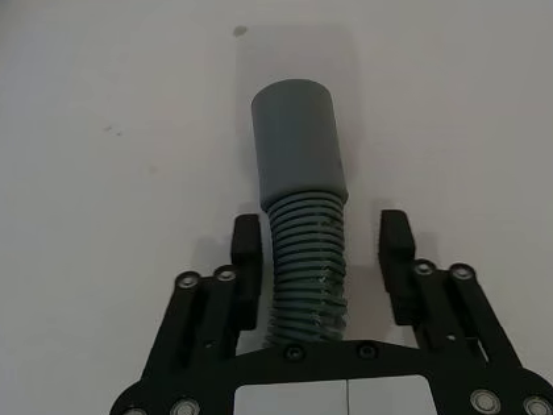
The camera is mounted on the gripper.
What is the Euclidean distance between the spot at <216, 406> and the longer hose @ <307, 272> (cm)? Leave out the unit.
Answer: 5.7
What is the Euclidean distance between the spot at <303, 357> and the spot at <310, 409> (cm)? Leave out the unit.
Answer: 1.4
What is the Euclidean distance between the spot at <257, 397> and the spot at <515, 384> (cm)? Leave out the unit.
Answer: 5.4
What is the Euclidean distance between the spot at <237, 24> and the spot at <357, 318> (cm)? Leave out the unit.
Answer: 11.0
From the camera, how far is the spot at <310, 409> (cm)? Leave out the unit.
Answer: 10.6
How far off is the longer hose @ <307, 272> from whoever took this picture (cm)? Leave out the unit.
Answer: 15.6
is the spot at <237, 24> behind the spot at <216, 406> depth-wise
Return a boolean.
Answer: True
